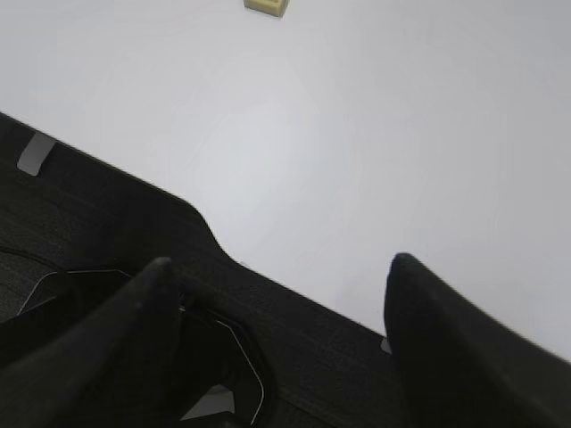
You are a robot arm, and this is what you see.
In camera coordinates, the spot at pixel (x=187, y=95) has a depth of 34 cm.
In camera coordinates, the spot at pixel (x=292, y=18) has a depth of 36 cm.
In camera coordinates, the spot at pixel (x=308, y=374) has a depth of 92 cm.
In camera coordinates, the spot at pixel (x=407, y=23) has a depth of 36 cm.
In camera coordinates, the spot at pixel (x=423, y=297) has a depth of 9 cm.
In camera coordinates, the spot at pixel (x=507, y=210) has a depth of 31 cm.
